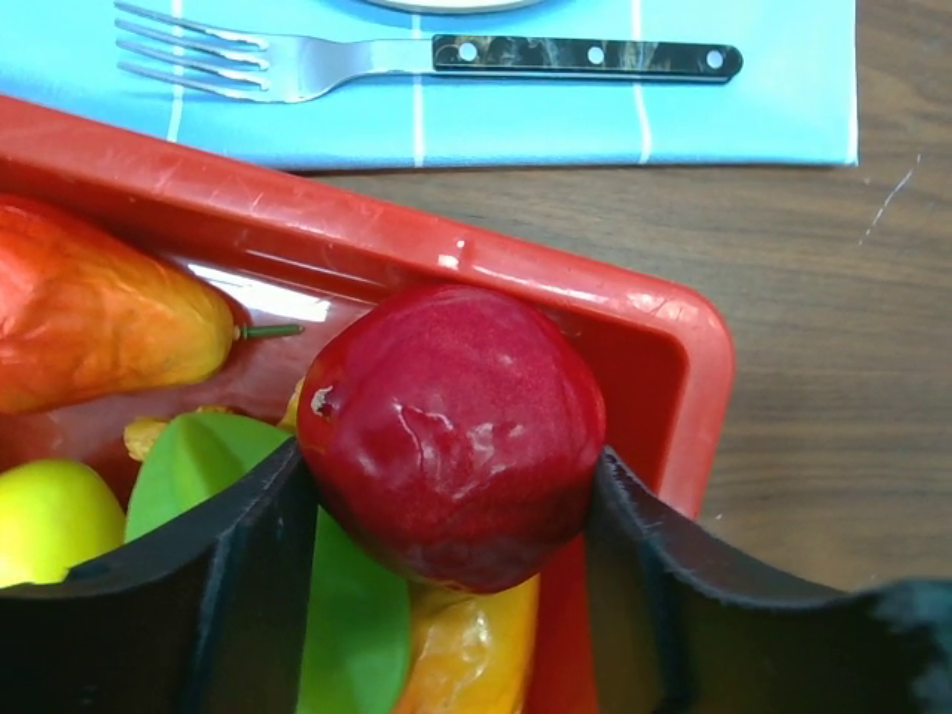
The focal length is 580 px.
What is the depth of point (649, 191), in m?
0.221
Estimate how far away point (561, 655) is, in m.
0.173
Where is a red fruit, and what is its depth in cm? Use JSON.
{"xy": [451, 412], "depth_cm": 11.2}
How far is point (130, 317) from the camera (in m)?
0.162
